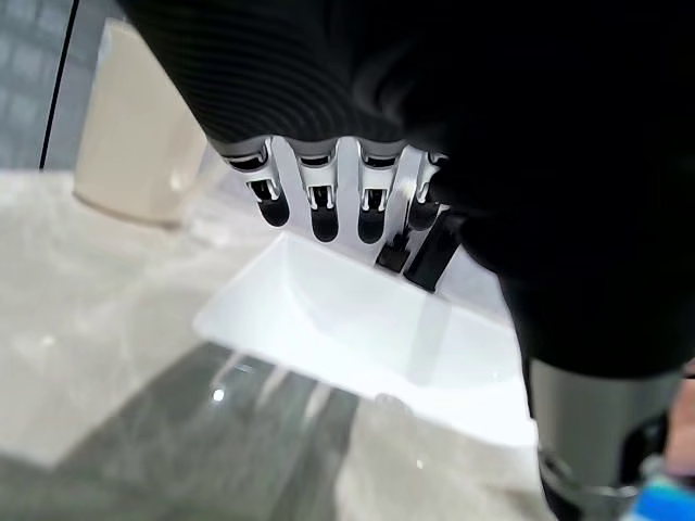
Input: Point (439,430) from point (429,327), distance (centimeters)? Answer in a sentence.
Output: As the crow flies, point (439,430) to point (429,327) is 34.7 centimeters.
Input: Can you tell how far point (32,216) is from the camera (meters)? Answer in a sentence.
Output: Looking through the camera, point (32,216) is about 0.172 meters away.
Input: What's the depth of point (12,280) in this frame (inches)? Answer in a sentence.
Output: Point (12,280) appears at a camera distance of 4.7 inches.
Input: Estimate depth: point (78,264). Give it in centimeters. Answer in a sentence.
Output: Point (78,264) has a depth from the camera of 14.6 centimeters.
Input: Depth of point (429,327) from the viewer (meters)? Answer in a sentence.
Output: Point (429,327) is at a depth of 0.506 meters.
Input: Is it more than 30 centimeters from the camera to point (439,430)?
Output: nope
